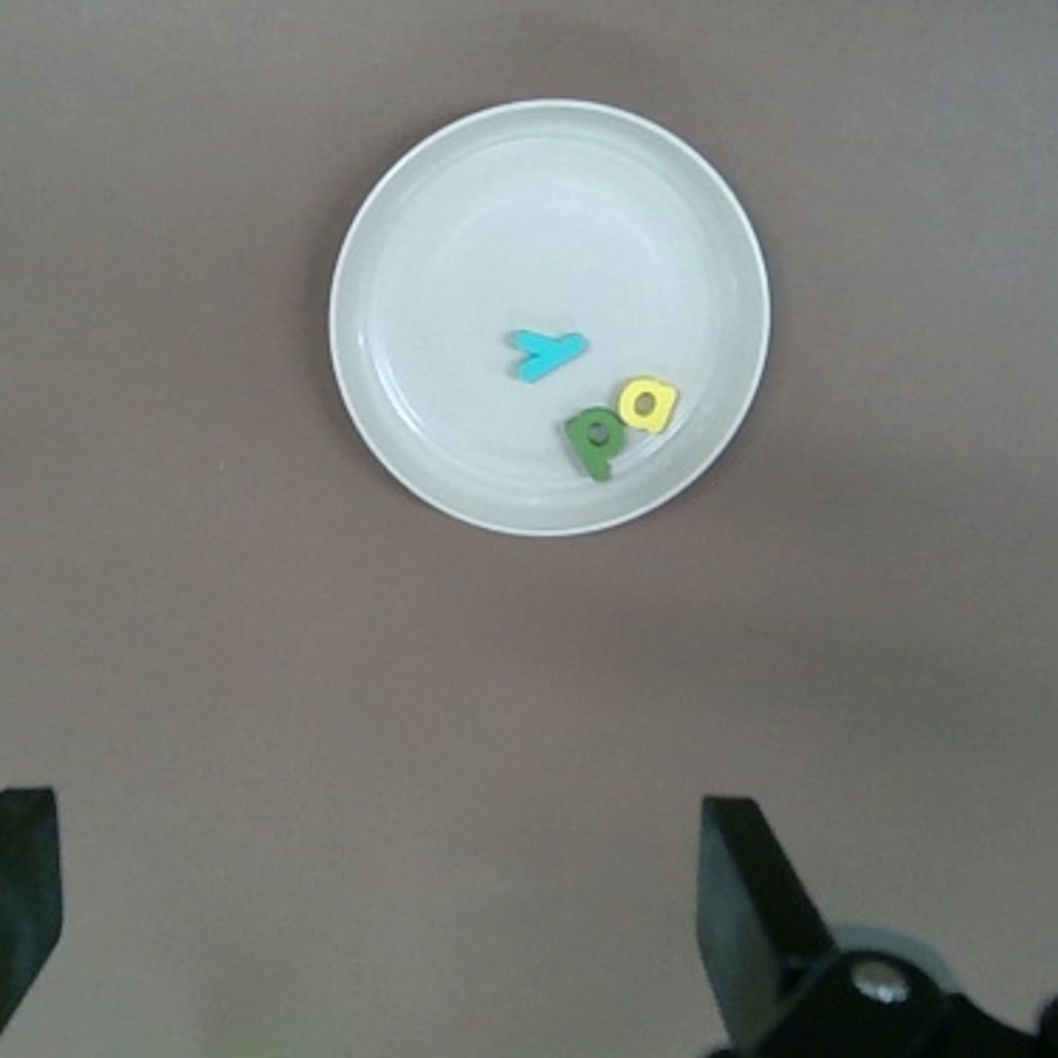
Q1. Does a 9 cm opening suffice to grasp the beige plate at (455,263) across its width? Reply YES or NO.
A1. NO

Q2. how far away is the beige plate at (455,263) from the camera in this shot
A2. Close to 50.3 cm.

